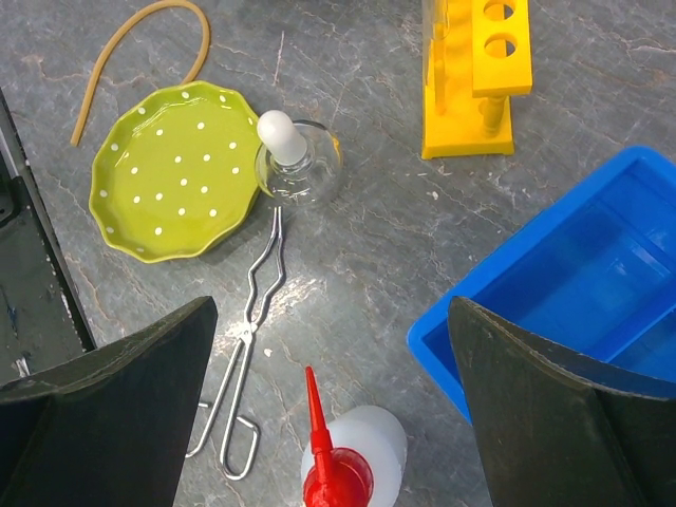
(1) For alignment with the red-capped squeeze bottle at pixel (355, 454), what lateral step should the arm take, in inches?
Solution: right by 0.5
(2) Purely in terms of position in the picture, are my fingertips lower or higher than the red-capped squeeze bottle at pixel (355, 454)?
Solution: higher
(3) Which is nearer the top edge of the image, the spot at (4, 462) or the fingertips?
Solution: the fingertips
